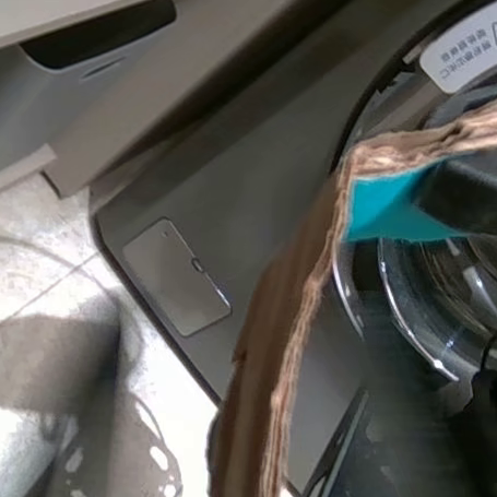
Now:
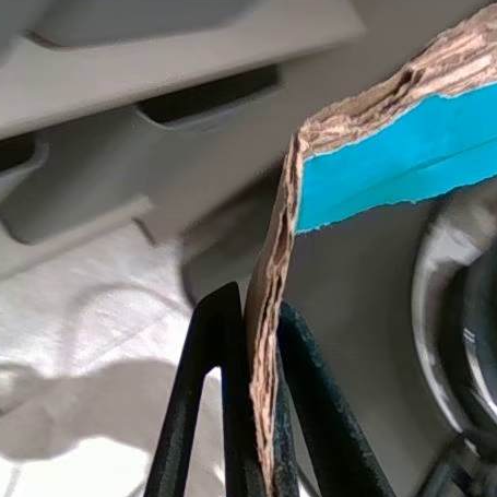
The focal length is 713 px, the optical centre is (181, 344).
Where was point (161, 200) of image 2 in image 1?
[63, 149]
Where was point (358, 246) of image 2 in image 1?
[267, 182]
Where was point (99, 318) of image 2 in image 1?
[12, 278]
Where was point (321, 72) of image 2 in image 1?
[215, 3]
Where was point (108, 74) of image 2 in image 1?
out of view
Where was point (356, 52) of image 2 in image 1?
out of view
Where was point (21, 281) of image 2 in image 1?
out of view
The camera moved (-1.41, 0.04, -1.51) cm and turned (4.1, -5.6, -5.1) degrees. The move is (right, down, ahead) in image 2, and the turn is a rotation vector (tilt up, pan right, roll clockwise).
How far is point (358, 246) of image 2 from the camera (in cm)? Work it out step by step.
Same point in image 1: (267, 182)
Lens distortion: small
Without the rotation = (267, 182) rotated by (-4.1, 5.6, 5.1) degrees = (349, 244)
Shift in x = 349 - 358 = -9 px, too small to triangulate
Depth by eye: about 85.7 cm
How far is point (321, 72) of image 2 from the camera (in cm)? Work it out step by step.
Same point in image 1: (215, 3)
Lens distortion: small
Without the rotation = (215, 3) rotated by (-4.1, 5.6, 5.1) degrees = (311, 68)
Shift in x = 311 - 321 = -10 px
Pixels from centre = 311 - 181 = 130 px
Depth = (focal length * move right - pixels from centre * move ahead) / shift = (713 * (-1.41) - 130 * (-1.51)) / (-10) = (-1005.33 - (-196.3)) / (-10) = -809.03 / (-10) = 80.9 cm
